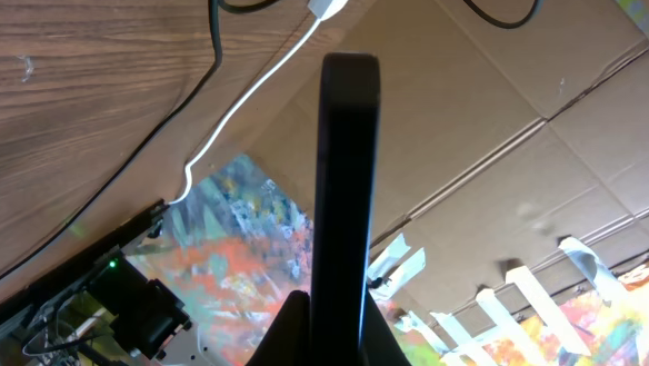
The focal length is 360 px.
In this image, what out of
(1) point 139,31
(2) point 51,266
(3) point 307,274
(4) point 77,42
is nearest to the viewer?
(4) point 77,42

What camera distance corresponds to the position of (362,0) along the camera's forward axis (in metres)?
0.64

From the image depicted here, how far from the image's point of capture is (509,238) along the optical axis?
0.93 m

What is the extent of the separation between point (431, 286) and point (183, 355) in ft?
2.51

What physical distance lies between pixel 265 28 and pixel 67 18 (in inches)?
9.08

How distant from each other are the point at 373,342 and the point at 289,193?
3.219 ft

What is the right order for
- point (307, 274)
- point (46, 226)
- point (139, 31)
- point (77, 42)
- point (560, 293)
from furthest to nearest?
point (307, 274)
point (560, 293)
point (46, 226)
point (139, 31)
point (77, 42)

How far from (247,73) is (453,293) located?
0.88 meters

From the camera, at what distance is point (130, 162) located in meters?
0.35

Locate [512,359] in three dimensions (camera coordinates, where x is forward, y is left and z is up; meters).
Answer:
(1.076, -0.555, -0.522)

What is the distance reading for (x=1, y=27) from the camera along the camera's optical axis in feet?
0.45

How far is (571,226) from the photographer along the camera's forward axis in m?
0.88

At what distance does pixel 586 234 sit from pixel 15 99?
1067 millimetres

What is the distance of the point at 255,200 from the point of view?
3.602 ft

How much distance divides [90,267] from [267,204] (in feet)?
2.13

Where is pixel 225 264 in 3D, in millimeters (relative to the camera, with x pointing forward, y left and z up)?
(1234, 343, -279)

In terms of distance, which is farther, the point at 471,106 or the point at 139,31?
the point at 471,106

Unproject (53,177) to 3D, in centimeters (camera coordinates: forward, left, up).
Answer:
(26.2, 20.2, 0.4)

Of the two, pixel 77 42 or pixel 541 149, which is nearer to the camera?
pixel 77 42

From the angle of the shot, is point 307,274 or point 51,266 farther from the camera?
point 307,274

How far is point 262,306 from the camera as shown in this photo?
127.1 centimetres

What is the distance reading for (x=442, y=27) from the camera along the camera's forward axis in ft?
2.54

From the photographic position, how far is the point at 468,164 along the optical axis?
88.1cm
